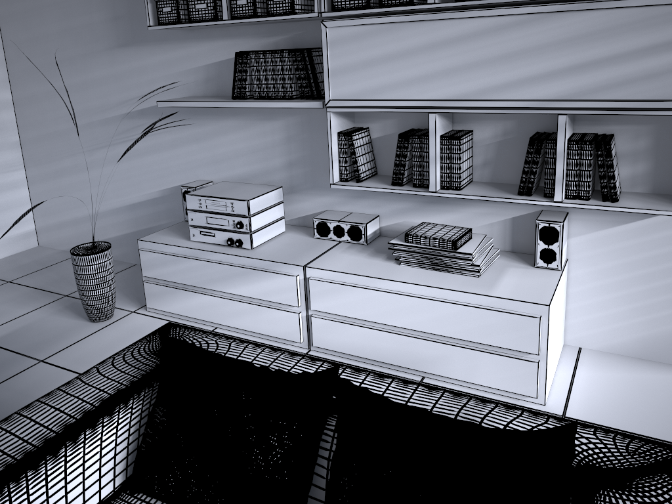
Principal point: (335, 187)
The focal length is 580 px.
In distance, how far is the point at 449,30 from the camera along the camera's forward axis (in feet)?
8.11

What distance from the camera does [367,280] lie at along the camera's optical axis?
266 cm

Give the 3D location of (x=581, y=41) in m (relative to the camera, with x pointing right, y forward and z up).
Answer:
(0.95, 2.24, 0.57)

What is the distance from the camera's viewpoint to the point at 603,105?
2.25 m

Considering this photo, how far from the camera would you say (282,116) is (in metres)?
3.34

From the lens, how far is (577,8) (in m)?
2.21

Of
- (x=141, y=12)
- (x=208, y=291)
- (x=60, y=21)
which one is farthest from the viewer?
(x=60, y=21)

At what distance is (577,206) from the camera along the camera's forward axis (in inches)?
94.7

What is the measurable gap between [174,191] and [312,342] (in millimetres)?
1592

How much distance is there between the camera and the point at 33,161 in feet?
14.9

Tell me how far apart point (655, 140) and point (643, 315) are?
81 cm

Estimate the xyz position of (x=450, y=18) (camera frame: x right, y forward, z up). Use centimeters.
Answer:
(48, 245, 72)

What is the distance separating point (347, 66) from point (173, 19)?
3.64ft

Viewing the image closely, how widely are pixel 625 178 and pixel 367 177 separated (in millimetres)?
1201

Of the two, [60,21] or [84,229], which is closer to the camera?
[60,21]

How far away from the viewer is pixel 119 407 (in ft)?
5.35

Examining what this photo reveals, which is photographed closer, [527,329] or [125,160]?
[527,329]

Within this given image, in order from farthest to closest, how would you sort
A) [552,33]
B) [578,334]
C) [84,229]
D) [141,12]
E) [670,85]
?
[84,229] → [141,12] → [578,334] → [552,33] → [670,85]

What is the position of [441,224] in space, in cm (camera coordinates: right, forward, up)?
(52, 284, -18)

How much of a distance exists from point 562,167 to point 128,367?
1.81m

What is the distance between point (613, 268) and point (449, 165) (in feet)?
2.91

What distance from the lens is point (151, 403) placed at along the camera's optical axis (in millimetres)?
1740

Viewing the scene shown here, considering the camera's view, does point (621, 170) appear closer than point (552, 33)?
No
